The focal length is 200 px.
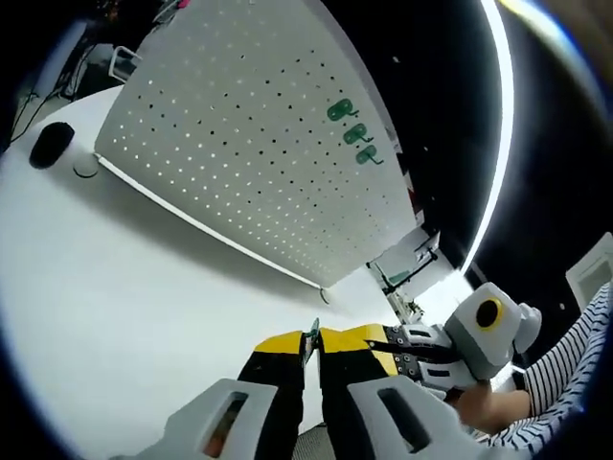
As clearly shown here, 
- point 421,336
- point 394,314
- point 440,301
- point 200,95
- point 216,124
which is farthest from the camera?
point 440,301

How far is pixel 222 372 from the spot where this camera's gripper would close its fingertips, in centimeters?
17.5

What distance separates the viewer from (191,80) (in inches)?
6.67

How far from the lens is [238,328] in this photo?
0.27m

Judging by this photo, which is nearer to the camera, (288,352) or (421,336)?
(288,352)

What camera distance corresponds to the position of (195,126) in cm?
21.9

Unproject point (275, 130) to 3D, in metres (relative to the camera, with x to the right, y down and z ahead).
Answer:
(-0.048, -0.153, 0.265)

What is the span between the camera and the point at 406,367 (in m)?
0.10

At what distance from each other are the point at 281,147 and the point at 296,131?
33 mm

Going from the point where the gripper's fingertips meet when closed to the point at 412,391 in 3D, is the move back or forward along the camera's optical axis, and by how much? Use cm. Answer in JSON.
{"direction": "back", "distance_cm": 8.0}

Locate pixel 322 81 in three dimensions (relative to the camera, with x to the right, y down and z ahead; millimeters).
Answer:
(20, -219, 228)

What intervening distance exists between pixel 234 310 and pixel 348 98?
0.38 meters

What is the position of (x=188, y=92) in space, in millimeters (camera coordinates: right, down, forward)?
(-157, -187, 180)

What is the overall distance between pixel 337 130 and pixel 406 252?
501.0 cm

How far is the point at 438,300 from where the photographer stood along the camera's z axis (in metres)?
4.22

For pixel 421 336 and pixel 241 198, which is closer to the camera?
pixel 421 336

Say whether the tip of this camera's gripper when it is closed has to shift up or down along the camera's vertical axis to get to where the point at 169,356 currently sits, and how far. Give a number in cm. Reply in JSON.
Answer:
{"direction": "down", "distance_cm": 8.1}

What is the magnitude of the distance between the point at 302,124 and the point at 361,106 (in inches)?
4.05

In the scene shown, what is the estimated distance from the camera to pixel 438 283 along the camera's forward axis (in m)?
4.40

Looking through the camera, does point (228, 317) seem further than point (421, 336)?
Yes

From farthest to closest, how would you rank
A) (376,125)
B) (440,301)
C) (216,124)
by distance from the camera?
(440,301) → (376,125) → (216,124)

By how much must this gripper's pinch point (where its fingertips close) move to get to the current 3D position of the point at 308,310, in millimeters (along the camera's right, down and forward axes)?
(4, 139, 363)

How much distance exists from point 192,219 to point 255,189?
0.13 meters

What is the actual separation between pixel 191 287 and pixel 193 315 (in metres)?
0.04

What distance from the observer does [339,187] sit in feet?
1.24

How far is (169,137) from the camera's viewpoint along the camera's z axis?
212 millimetres

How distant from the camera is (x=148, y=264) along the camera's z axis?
0.663 feet
